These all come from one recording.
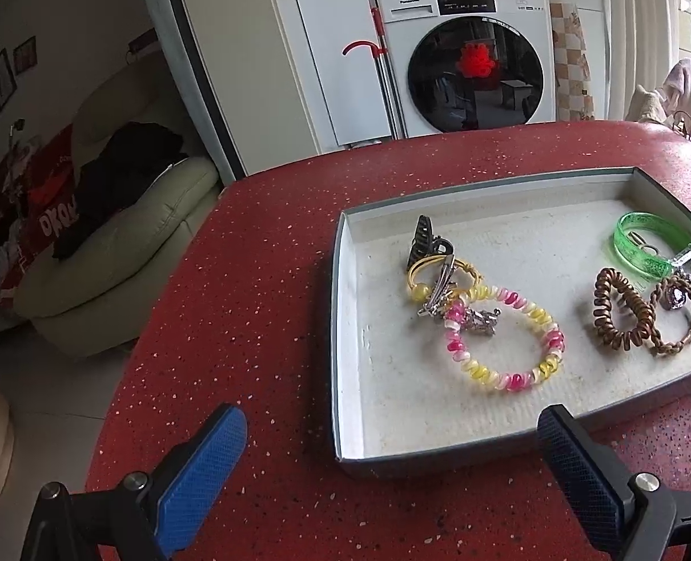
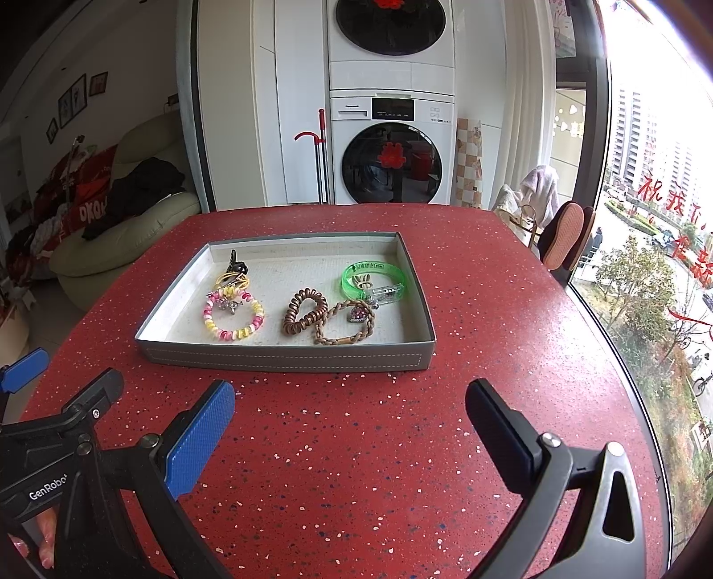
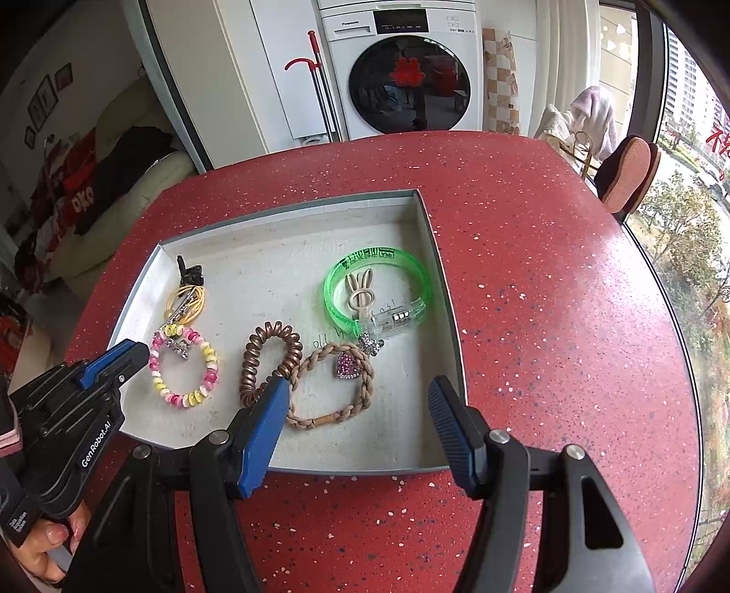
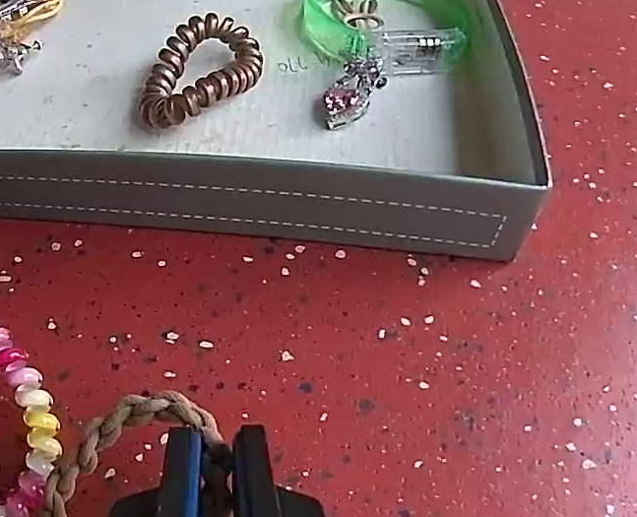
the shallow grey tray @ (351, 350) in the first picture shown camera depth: 21.6 cm
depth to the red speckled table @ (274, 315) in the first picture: 27.7 cm
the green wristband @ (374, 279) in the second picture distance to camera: 33.6 cm
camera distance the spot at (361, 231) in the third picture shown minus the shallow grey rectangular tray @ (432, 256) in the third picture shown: 6.3 cm
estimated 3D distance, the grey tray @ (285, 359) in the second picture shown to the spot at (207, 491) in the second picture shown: 12.8 cm
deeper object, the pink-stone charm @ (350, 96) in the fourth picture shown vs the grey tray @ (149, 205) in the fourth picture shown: the pink-stone charm
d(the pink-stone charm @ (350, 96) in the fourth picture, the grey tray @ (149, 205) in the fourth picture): 8.4 cm
